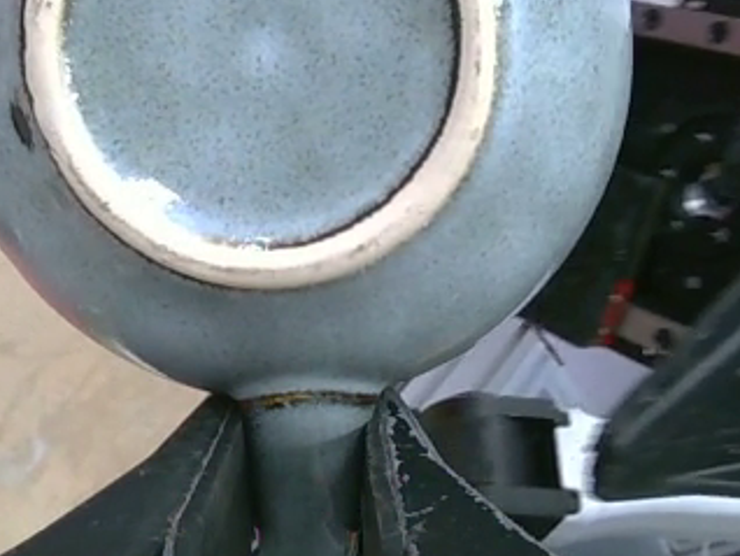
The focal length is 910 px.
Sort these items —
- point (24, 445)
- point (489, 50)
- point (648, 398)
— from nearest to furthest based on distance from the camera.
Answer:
1. point (489, 50)
2. point (648, 398)
3. point (24, 445)

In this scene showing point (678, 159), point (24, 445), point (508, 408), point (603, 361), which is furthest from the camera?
point (603, 361)

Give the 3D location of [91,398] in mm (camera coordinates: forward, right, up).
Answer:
(483, -148, -64)

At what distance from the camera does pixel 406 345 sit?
0.112 meters

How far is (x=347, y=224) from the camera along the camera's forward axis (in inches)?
4.00

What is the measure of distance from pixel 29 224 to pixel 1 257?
40.5 cm

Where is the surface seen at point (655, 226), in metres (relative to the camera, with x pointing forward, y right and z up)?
(0.231, 0.072, 0.013)

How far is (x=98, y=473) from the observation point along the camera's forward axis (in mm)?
468

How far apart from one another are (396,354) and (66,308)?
42mm

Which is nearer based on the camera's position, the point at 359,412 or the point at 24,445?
the point at 359,412

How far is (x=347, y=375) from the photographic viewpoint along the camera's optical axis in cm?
11.6

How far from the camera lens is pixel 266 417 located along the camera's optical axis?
0.121m

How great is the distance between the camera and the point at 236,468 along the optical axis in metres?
0.118

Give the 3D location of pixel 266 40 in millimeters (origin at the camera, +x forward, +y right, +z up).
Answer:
(98, -11, 26)

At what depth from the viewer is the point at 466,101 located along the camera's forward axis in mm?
99

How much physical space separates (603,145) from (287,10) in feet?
0.139

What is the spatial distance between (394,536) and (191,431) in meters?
0.041

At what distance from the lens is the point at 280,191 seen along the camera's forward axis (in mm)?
102

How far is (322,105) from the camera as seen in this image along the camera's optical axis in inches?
3.94

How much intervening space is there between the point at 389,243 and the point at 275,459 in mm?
38

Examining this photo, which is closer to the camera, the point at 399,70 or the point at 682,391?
the point at 399,70

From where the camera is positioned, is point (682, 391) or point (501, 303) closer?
point (501, 303)
